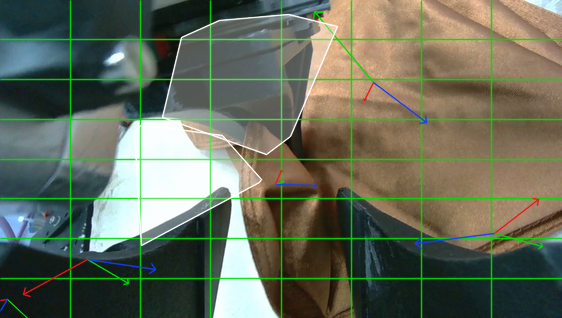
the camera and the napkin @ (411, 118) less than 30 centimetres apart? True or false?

True.

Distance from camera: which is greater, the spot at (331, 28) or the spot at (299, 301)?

The spot at (331, 28).

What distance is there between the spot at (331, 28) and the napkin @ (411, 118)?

About 12.3 centimetres.

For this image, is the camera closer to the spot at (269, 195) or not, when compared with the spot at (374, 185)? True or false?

True.

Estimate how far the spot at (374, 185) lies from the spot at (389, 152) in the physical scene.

About 2.1 centimetres.

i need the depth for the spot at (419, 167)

About 15.1 centimetres.

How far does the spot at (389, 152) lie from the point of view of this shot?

About 16.4 centimetres.

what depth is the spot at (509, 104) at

About 13.9 centimetres.

